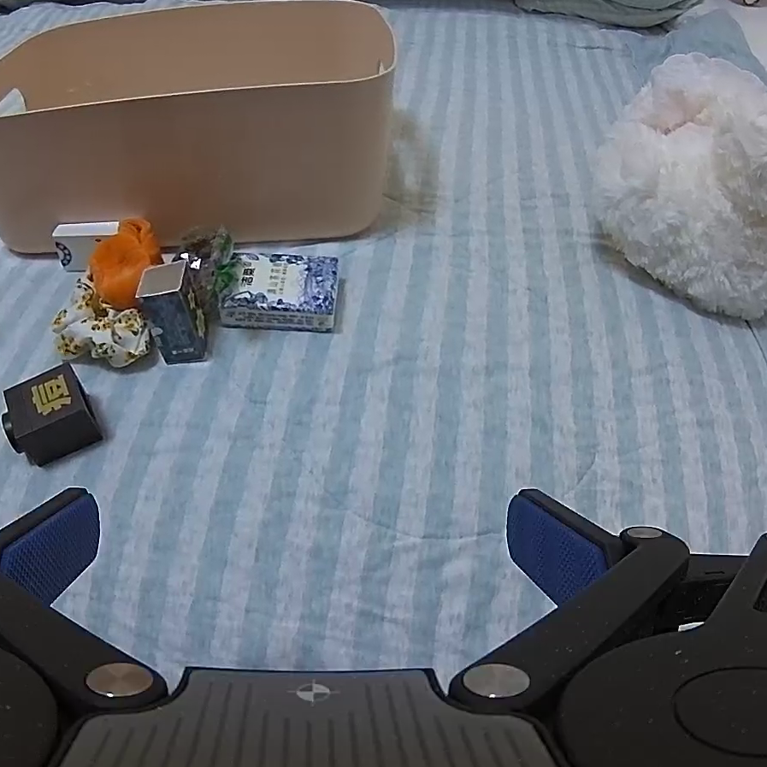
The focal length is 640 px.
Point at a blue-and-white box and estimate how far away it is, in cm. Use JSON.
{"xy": [280, 289], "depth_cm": 35.5}
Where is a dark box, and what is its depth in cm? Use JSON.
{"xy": [47, 424], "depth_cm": 29.1}
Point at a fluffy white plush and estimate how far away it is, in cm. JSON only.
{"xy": [707, 177], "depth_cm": 33.3}
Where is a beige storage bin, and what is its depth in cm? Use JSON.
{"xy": [241, 115], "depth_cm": 33.8}
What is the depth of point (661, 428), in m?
0.304
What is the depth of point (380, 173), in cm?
38.9
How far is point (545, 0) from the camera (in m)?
0.765
